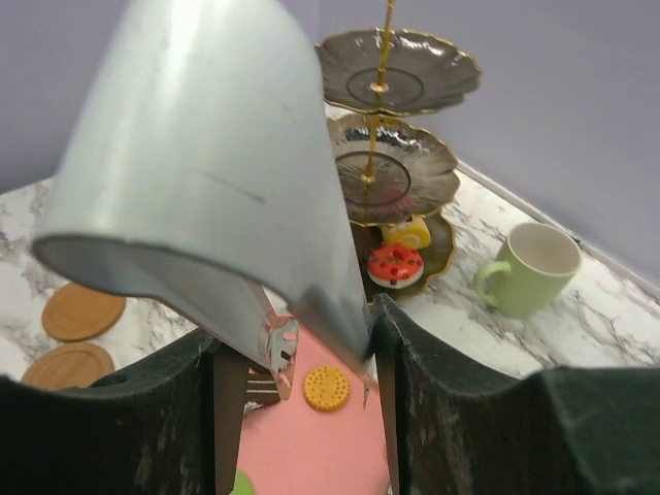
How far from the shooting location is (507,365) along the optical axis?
1.506 ft

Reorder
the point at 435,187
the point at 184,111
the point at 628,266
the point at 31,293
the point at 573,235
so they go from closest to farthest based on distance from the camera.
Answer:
the point at 184,111, the point at 435,187, the point at 31,293, the point at 628,266, the point at 573,235

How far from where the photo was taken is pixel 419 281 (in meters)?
0.490

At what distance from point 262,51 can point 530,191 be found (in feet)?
2.201

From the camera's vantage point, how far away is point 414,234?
0.530 meters

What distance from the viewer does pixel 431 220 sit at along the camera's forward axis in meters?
0.571

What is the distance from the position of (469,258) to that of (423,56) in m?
0.278

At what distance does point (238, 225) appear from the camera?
63mm

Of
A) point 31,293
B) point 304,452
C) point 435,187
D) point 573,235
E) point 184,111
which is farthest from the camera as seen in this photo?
point 573,235

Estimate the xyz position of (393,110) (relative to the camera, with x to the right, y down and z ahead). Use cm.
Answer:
(5.1, -11.9, 34.3)

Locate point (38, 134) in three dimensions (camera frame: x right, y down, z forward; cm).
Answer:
(-46.1, -18.1, 62.4)

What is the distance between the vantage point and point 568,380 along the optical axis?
3.5cm

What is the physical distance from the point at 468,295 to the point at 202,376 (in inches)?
19.05

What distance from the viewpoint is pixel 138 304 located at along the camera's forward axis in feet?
1.597

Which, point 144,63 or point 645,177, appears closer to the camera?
point 144,63

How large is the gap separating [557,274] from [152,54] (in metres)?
0.447

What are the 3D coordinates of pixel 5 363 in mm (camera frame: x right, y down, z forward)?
(-351, 121, 428)

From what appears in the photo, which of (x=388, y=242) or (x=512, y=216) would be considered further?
(x=512, y=216)

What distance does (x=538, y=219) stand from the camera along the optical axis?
635mm

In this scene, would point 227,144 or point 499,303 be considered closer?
point 227,144

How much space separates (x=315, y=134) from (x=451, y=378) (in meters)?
0.051

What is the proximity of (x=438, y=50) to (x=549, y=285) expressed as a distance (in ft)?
0.895

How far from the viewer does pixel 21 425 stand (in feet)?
0.122
